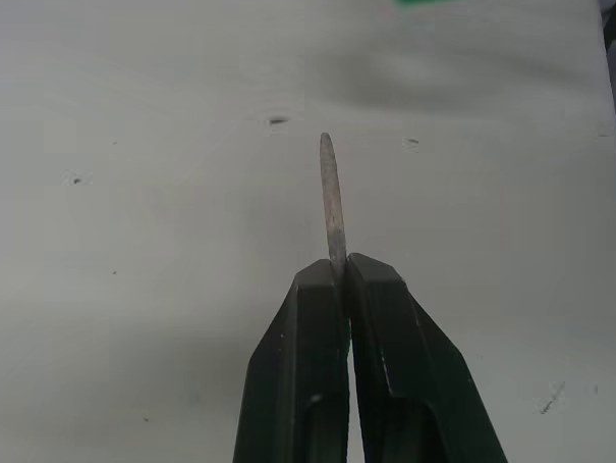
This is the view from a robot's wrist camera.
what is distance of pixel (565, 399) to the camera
I'd say 135 mm.
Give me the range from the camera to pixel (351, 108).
It's roughly 178 mm from the lens.
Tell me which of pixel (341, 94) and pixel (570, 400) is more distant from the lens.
Pixel (341, 94) is deeper.
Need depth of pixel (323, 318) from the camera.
Looks like 69 mm.
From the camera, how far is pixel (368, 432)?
Maybe 68 mm.
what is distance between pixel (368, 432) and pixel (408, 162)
Around 122 mm.
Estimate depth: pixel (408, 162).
Pixel (408, 162) sits about 167 mm away.
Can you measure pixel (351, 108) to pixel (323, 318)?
approx 130 mm
